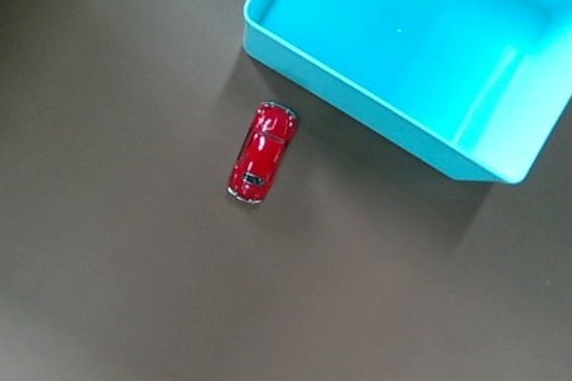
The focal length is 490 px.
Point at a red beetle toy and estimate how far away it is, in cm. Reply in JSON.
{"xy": [273, 126], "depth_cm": 53.5}
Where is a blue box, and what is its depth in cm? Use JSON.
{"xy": [460, 56], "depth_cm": 56.9}
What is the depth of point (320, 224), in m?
0.577
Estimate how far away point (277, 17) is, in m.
0.549
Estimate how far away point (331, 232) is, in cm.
57.9
